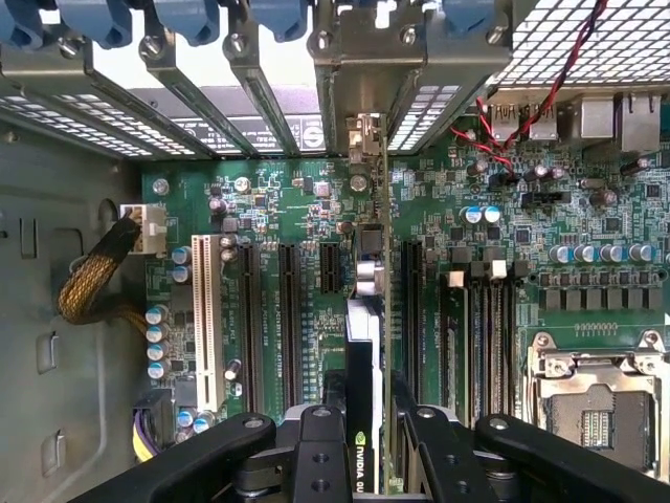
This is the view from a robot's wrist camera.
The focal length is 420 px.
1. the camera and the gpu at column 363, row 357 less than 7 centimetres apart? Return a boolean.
false
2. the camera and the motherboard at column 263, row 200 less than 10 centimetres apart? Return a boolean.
false
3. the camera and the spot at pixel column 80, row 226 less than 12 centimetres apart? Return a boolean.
false
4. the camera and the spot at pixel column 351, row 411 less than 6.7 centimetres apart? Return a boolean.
false
